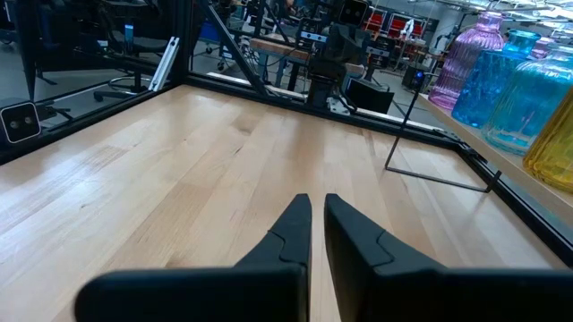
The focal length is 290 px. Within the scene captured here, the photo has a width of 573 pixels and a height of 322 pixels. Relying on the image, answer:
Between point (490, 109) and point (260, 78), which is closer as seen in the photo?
point (490, 109)

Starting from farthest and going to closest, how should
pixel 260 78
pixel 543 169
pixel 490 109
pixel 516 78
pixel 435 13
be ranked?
pixel 435 13, pixel 260 78, pixel 490 109, pixel 516 78, pixel 543 169

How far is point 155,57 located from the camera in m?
0.759

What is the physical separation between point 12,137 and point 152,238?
0.237 m

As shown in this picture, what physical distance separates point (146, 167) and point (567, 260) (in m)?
0.584

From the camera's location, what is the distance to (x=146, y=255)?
26.3 cm

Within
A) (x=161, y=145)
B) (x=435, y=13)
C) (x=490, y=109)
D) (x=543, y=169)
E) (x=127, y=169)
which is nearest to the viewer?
(x=543, y=169)

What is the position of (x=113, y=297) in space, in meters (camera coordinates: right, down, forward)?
(-0.021, 0.017, 0.035)

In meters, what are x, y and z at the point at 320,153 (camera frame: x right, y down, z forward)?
(0.066, -0.016, 0.544)

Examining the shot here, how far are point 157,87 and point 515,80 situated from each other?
65.0 centimetres

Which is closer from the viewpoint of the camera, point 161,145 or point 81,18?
point 161,145

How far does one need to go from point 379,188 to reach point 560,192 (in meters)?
0.267

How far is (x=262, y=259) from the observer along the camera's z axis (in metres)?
0.060

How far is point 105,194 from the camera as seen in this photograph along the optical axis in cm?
32.4

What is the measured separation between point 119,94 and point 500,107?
25.23 inches

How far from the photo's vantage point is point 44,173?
335 millimetres

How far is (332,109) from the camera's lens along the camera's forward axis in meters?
0.738

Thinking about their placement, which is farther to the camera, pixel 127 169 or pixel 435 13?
pixel 435 13

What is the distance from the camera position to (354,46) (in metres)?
0.501

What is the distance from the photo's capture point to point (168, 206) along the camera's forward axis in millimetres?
328

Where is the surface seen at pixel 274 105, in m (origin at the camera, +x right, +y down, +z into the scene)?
(-0.026, -0.146, 0.745)

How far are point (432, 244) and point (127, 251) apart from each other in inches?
13.81

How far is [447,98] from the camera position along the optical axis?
0.410 m
